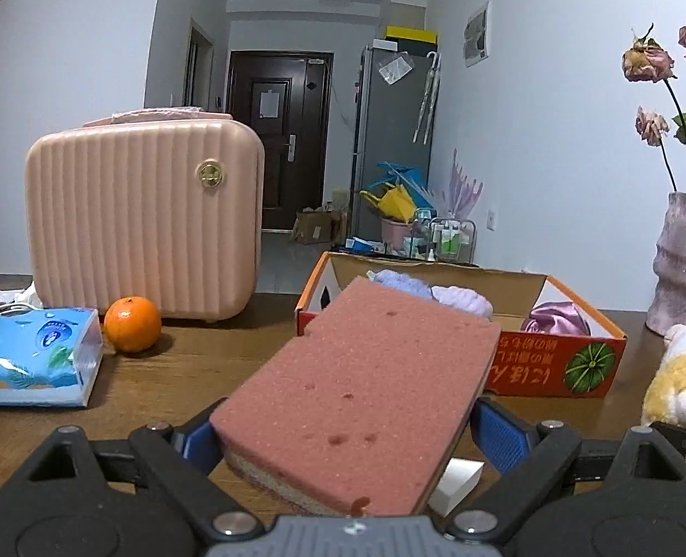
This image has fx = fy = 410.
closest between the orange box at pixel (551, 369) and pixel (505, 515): Pixel (505, 515)
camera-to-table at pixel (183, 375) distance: 0.364 m
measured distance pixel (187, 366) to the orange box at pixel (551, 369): 0.353 m
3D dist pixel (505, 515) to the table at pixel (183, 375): 0.358 m
